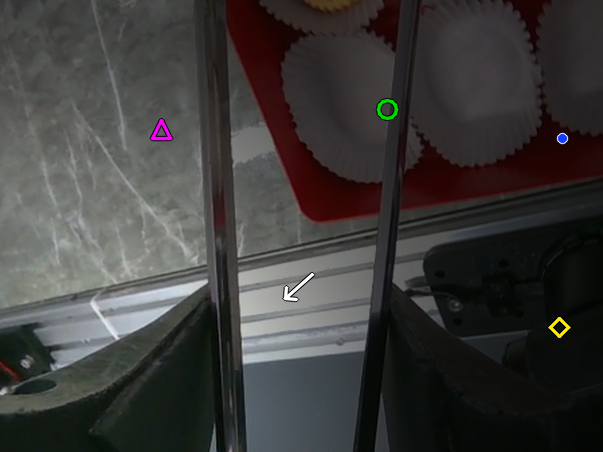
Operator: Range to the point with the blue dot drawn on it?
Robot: 26.3 centimetres
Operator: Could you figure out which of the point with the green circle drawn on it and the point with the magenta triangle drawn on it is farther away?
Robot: The point with the magenta triangle drawn on it
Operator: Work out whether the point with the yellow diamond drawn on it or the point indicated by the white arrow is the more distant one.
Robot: The point indicated by the white arrow
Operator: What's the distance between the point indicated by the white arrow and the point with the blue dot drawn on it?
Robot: 22.6 centimetres
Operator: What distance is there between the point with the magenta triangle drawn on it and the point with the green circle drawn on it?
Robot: 15.5 centimetres
